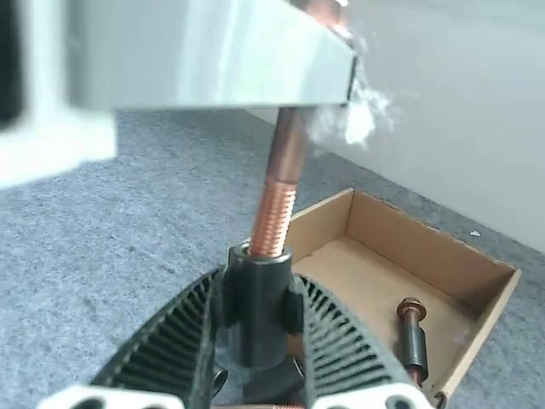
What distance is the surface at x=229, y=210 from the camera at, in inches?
15.6in
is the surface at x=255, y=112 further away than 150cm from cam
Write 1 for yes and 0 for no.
0
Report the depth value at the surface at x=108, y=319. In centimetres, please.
25.6cm
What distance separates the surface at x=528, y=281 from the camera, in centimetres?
36.0cm
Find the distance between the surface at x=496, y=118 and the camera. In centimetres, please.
41.0cm
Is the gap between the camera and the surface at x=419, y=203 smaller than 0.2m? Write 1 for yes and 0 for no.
0
